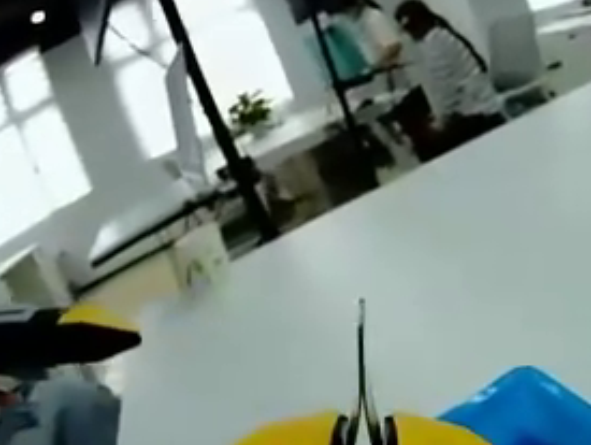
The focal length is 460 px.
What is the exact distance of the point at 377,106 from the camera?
6.901 feet

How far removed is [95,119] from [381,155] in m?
2.975

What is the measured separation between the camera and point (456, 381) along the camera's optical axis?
11.07 inches

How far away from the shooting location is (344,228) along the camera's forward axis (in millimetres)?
664

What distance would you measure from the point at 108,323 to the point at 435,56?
205.8cm

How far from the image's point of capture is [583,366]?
231mm

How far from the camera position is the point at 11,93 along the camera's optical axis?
3743mm

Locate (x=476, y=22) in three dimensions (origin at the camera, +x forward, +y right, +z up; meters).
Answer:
(3.399, 1.520, 1.726)

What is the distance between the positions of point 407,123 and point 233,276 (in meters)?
1.994

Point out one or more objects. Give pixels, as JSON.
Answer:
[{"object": "tweezers", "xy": [359, 385]}]

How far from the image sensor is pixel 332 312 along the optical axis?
0.449 m

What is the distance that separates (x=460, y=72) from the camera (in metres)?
1.952

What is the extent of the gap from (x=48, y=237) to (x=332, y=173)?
3014 mm

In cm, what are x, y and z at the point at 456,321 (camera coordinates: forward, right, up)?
(34.4, 12.8, -8.2)

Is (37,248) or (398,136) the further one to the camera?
(37,248)

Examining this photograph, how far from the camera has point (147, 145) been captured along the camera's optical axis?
13.602ft

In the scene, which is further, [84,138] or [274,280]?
[84,138]

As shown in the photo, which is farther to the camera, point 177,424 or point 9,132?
point 9,132
